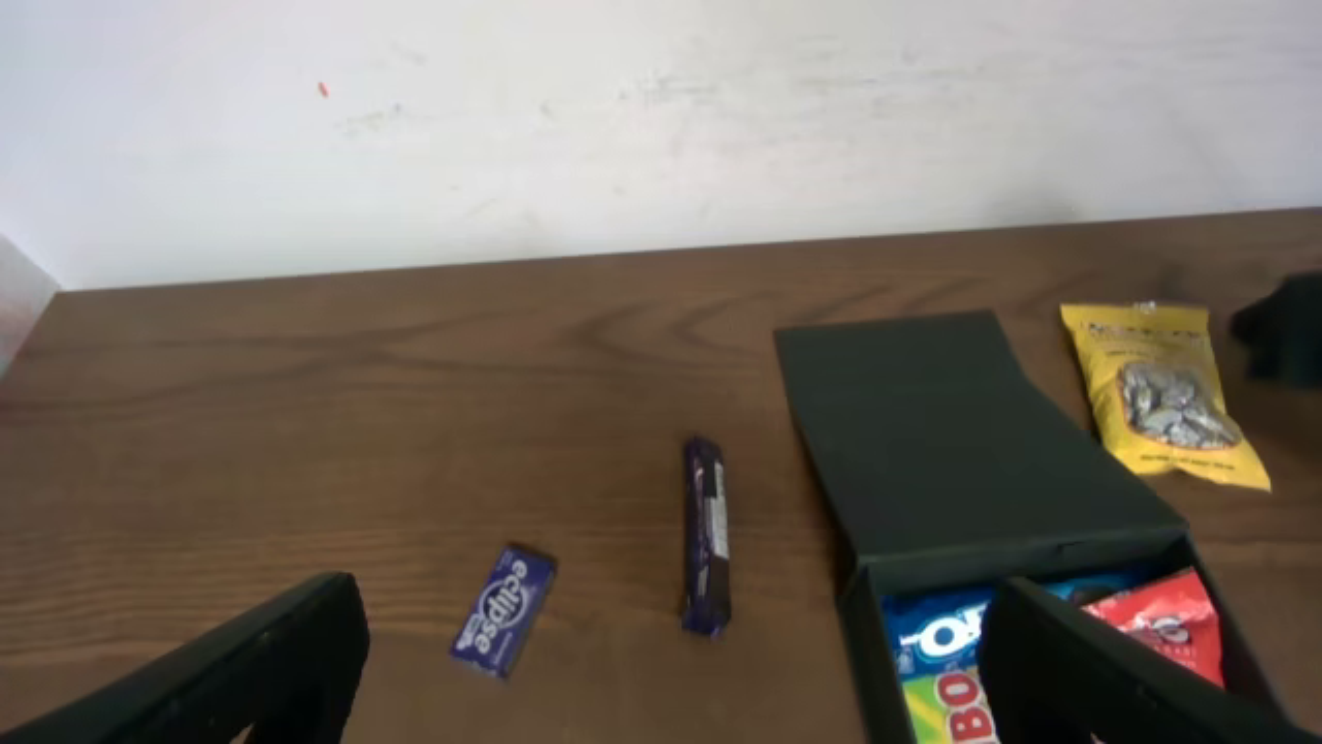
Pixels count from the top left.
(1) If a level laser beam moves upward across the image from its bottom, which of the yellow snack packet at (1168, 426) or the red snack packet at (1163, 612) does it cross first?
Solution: the red snack packet
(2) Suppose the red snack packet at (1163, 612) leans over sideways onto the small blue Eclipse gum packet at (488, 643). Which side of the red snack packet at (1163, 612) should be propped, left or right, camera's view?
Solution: left
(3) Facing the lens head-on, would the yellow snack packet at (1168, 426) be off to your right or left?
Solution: left
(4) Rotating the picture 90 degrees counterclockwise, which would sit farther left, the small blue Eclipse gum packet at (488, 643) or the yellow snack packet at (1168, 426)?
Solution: the yellow snack packet
